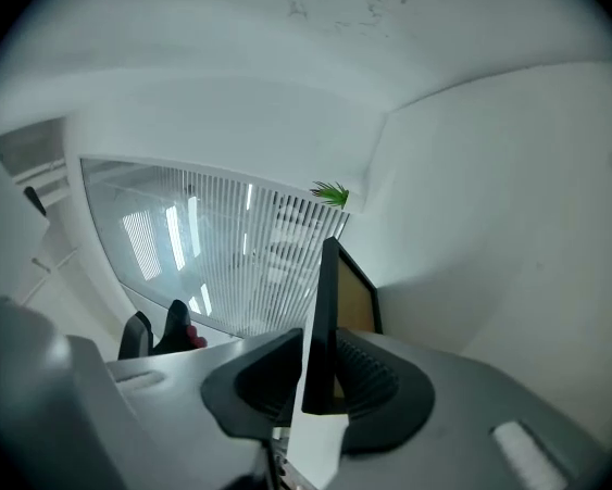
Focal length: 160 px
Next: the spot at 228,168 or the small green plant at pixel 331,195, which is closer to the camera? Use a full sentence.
Of the spot at 228,168 and the small green plant at pixel 331,195, the camera is closer to the small green plant at pixel 331,195.

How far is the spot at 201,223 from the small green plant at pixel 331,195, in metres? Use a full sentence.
The estimated distance from the small green plant at pixel 331,195 to the spot at 201,223 is 0.545 m.

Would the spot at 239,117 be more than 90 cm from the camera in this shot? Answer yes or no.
no

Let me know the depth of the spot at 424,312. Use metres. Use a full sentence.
Along the camera's viewing axis, the spot at 424,312 is 0.130 m out.

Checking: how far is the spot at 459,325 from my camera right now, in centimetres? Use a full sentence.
The range from the camera to the spot at 459,325 is 8.9 cm.

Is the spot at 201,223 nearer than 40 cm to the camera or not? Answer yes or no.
no

